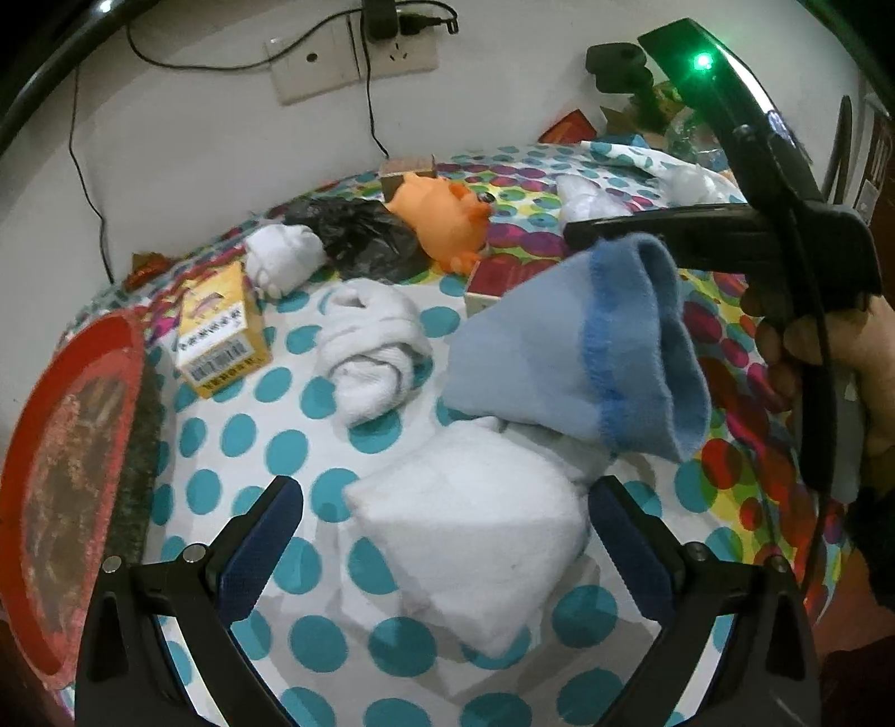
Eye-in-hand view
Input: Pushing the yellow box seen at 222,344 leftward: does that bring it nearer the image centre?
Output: No
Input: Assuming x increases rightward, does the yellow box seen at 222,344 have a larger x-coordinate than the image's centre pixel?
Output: No
